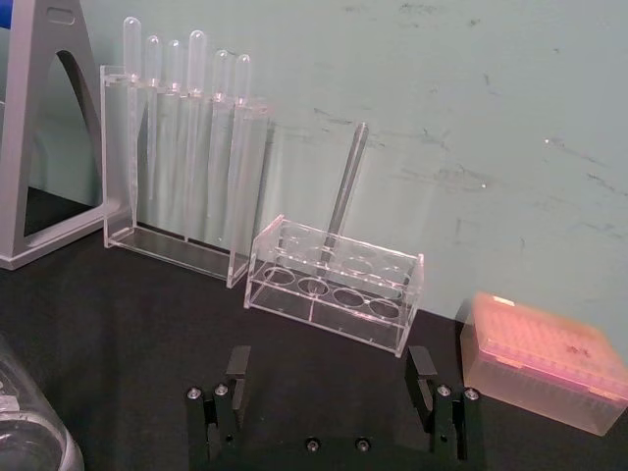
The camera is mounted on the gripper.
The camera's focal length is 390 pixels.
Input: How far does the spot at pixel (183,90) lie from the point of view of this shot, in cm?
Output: ~36.0 centimeters
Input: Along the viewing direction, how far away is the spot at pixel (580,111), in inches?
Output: ~12.8 inches
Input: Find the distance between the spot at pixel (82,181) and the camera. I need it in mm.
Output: ~506 millimeters
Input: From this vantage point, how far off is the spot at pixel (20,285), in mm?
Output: ~344 millimeters
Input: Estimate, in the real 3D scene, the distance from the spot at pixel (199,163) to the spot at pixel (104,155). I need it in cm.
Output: ~9.6 centimeters
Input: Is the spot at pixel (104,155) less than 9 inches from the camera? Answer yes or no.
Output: no
